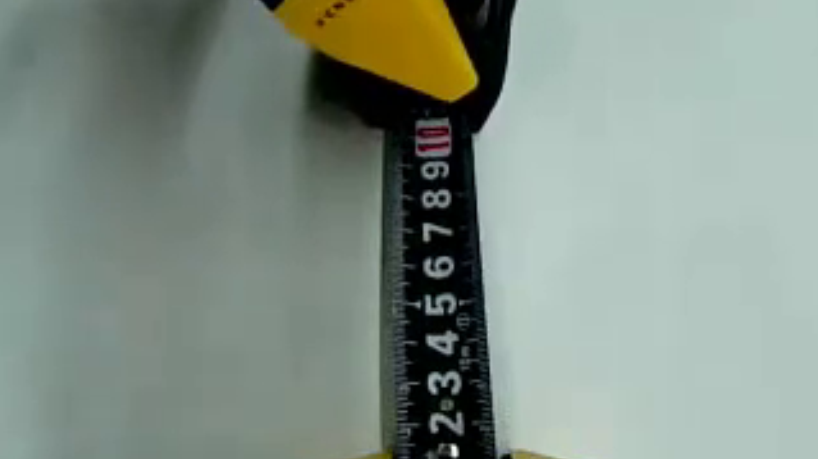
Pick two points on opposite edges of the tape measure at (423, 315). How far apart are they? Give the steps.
True size ≈ 2.3 cm
Endpoints: (388, 318), (483, 310)
Apparent size = √((483 - 388)² + (318 - 310)²) = 95 px
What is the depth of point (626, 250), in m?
0.161
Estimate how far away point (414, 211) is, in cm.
14.3
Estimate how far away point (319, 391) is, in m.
0.133
